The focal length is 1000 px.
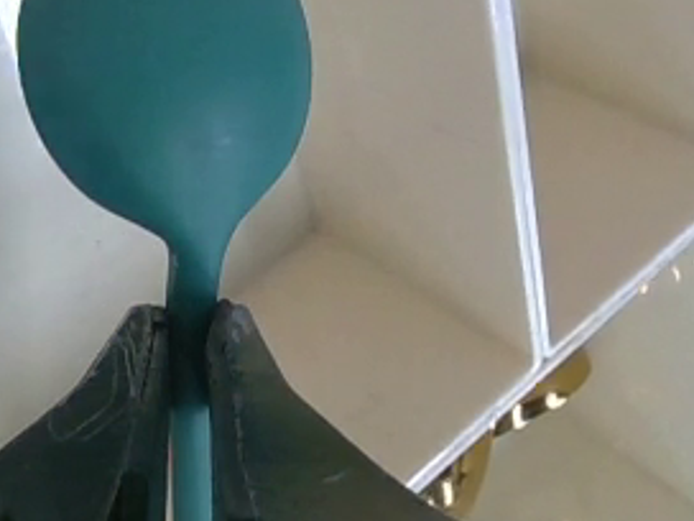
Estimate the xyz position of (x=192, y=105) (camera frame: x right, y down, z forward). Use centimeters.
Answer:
(-1.9, -1.9, 12.2)

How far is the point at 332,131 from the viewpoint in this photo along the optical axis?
0.23 metres

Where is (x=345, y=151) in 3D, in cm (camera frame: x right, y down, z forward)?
(-0.1, -2.5, 22.9)

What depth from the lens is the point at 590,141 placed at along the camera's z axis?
0.27 m

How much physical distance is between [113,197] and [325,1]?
8.7 centimetres

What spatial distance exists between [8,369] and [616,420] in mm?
231

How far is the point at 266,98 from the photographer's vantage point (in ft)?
0.42

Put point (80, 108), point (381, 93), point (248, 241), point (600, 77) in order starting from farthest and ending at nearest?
1. point (600, 77)
2. point (248, 241)
3. point (381, 93)
4. point (80, 108)

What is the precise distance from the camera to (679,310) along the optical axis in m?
0.30

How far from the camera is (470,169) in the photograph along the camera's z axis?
0.20 m

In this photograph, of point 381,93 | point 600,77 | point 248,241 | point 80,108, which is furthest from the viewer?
point 600,77

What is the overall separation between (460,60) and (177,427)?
0.10 m

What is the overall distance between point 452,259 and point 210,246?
0.10 meters

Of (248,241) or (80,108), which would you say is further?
(248,241)

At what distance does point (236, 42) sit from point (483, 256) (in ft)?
0.33

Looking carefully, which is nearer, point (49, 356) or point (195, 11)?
point (195, 11)

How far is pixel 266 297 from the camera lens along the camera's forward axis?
9.73 inches

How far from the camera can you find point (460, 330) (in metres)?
0.23

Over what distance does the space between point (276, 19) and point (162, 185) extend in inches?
1.05

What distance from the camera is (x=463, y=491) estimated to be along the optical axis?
35.4cm

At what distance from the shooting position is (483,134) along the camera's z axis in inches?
7.35

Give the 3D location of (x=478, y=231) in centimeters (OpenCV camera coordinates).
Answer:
(2.6, -0.6, 20.8)
